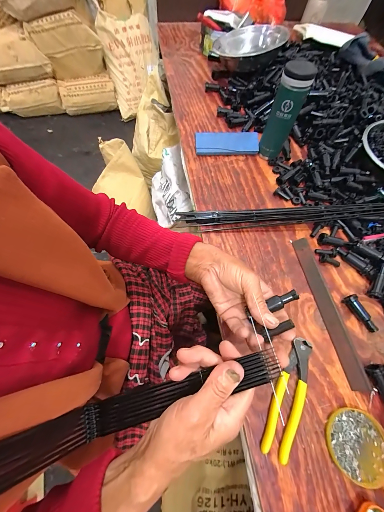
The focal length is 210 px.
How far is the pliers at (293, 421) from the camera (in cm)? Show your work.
Edge pixels: (308, 342), (278, 461)
Actual span across the line of sight ≈ 18.1 cm
Span in the image = √((308 − 278)² + (461 − 342)²) = 123 px
Distance = focal length × actual span ÷ span in the image = 210 × 18.1 ÷ 123 = 30.9 cm
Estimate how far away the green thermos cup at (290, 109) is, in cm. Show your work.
Edge pixels: (305, 60), (266, 158)
Actual span across the line of sight ≈ 23.3 cm
Span in the image = √((305 − 266)² + (158 − 60)²) = 105 px
Distance = focal length × actual span ÷ span in the image = 210 × 23.3 ÷ 105 = 46.6 cm
